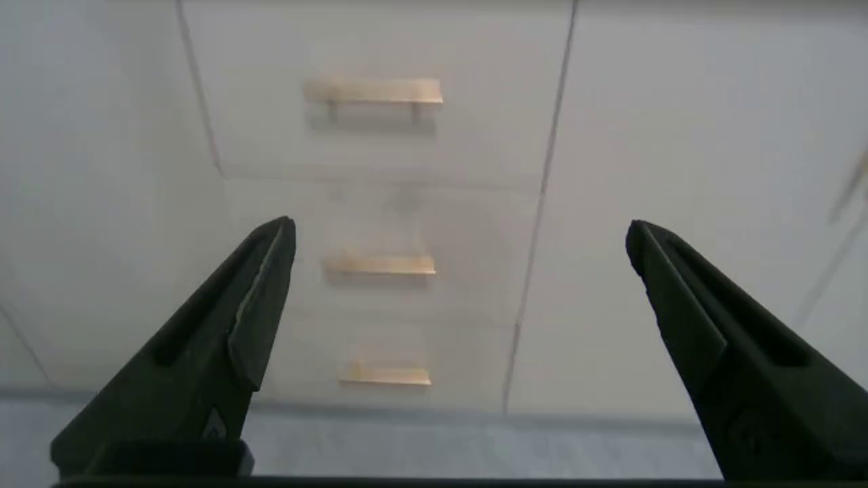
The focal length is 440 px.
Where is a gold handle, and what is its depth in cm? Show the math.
Position in the image: (360, 265)
Endpoints: (323, 265), (434, 265)
Size in pixels = 434 - 323 = 111 px
Actual size ~ 15.5 cm
Distance = focal length * actual size / size in pixels = 440 * 15.5 / 111 = 61.4 cm
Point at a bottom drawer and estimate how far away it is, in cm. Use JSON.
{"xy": [332, 350], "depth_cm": 72.4}
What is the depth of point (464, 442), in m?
0.783
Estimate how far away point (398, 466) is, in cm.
74.4
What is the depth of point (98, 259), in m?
0.630
